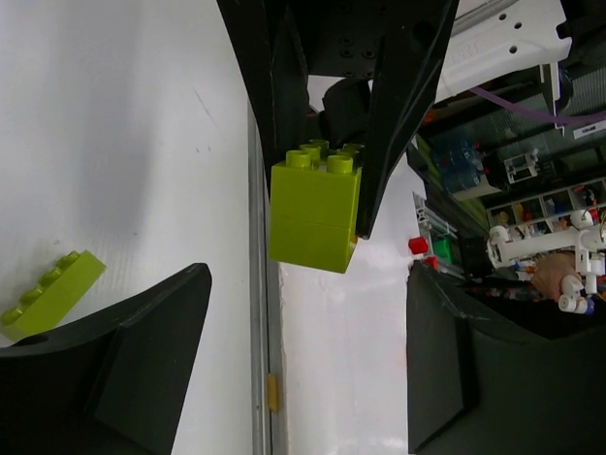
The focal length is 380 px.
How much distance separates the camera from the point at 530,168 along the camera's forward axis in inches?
172.22

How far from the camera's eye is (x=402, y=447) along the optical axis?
0.585 m

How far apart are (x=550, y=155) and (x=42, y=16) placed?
5137mm

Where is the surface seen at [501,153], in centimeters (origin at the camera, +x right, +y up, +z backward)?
(232.5, 86.1, -441.8)

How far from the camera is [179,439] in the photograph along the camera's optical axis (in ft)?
1.020

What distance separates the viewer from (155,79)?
1.290ft

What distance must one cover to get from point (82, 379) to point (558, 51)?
45.1 cm

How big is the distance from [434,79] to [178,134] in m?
0.297

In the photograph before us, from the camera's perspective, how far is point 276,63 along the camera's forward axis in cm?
13.6

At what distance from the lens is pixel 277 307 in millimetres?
445

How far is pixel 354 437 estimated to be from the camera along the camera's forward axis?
1.618 feet

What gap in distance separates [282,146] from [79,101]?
0.843 ft

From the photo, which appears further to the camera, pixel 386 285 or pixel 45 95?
pixel 386 285

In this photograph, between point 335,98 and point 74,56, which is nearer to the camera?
point 74,56

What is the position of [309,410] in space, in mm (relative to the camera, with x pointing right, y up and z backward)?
(8, -213, -437)

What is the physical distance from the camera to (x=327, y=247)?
14.4 cm

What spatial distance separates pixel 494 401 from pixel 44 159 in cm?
32.8

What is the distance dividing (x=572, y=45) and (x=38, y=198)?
0.475 m

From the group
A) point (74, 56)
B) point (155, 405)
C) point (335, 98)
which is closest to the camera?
point (155, 405)

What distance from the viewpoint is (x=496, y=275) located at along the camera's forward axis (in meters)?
1.073

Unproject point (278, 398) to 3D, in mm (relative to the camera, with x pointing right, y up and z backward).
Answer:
(-26, -187, -413)

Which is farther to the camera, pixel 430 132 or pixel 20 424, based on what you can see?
pixel 430 132

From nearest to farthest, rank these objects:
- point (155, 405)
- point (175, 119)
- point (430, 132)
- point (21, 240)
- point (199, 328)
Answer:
1. point (155, 405)
2. point (199, 328)
3. point (21, 240)
4. point (175, 119)
5. point (430, 132)
